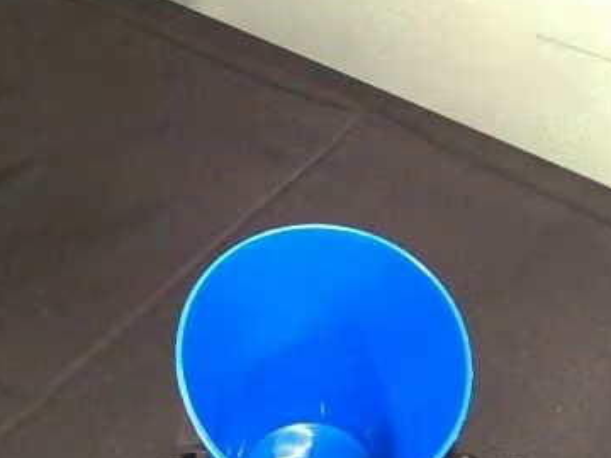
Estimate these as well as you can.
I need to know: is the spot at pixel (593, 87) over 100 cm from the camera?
No.
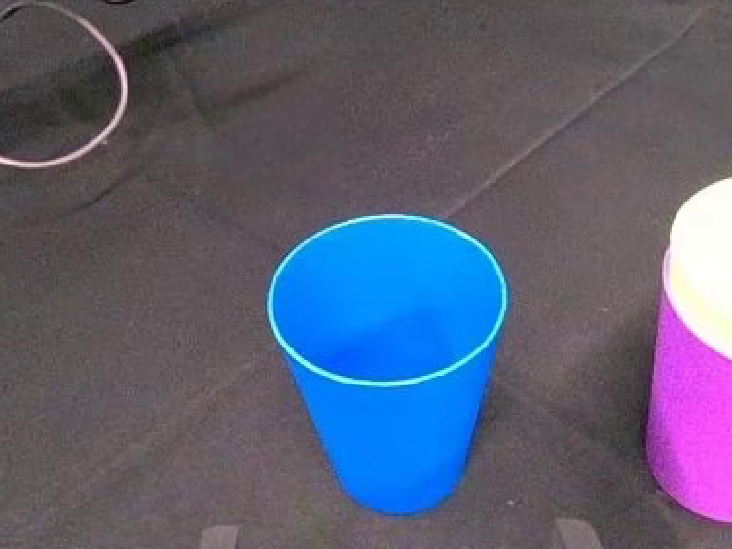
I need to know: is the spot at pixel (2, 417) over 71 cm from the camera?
No.
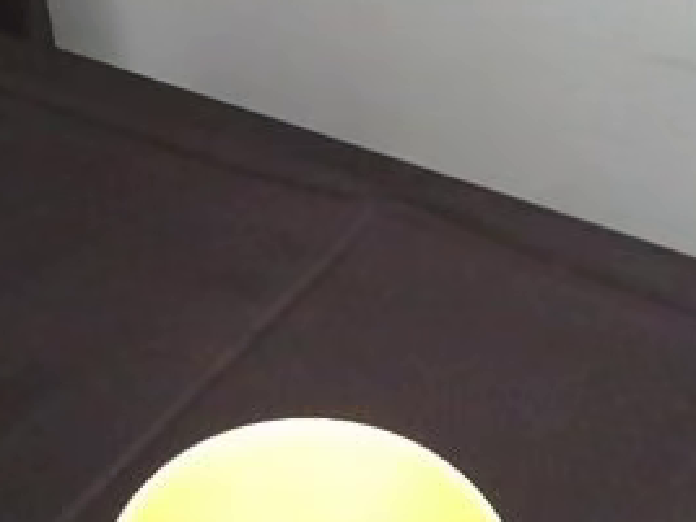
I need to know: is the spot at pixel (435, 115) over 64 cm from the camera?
Yes.
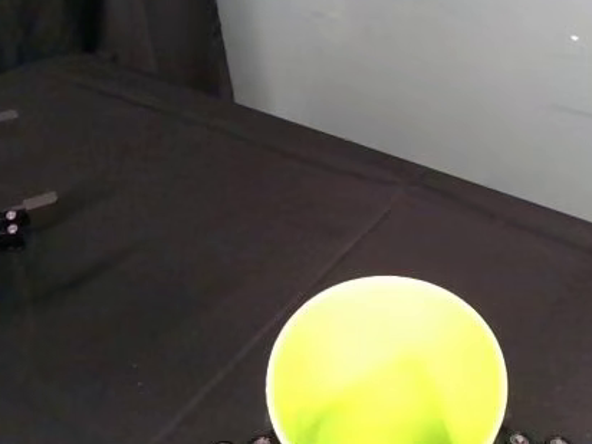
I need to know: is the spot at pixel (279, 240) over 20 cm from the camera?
Yes.
